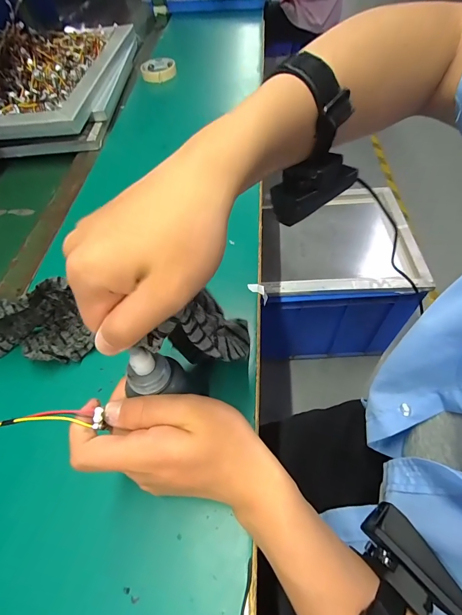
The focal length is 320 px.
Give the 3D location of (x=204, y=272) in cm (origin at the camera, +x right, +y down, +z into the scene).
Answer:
(-1.4, -1.9, 16.7)

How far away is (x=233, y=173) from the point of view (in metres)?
0.168

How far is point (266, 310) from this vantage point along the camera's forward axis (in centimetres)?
86.7

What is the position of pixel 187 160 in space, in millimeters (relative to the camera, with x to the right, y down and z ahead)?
(-25, -83, 178)

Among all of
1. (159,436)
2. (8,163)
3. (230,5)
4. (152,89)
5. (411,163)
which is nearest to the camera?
(159,436)

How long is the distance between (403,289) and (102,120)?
2.573 ft

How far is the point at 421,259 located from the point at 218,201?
2.735 ft

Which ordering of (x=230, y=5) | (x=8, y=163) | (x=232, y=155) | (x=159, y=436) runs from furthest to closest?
(x=230, y=5)
(x=8, y=163)
(x=159, y=436)
(x=232, y=155)

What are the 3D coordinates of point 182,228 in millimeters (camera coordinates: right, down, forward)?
(-25, -41, 162)

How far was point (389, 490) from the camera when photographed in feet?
0.961

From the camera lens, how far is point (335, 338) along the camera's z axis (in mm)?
1041

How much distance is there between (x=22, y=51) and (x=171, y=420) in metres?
0.796

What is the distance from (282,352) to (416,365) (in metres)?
0.827

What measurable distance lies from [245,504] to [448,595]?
0.471 feet

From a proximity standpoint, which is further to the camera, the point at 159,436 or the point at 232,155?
the point at 159,436

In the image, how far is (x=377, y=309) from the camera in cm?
88.3

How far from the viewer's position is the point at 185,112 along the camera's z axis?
0.809 metres

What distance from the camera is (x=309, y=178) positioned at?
0.767 ft

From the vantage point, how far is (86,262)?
0.513 ft

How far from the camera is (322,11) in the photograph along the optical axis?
176.3 cm

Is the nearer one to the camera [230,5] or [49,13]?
[230,5]

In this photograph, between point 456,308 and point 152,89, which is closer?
point 456,308

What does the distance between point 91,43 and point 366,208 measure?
889 millimetres
